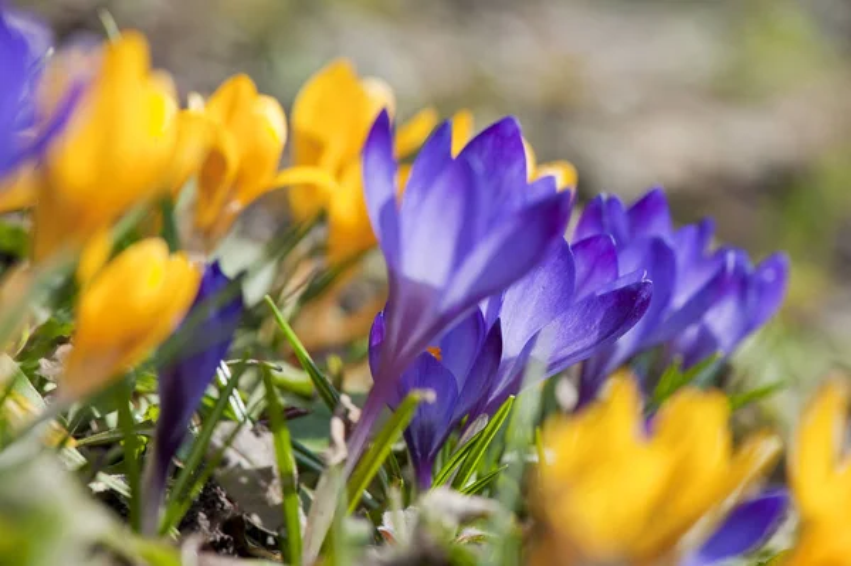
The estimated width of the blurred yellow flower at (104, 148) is 1.0 inches.
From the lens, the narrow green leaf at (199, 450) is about 13.8 inches away.
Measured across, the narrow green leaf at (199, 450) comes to 0.1 inches.
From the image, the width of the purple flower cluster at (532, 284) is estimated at 3.4 inches.
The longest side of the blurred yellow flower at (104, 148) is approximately 1.7 inches.
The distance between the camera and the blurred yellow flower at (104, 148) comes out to 11.2 inches.
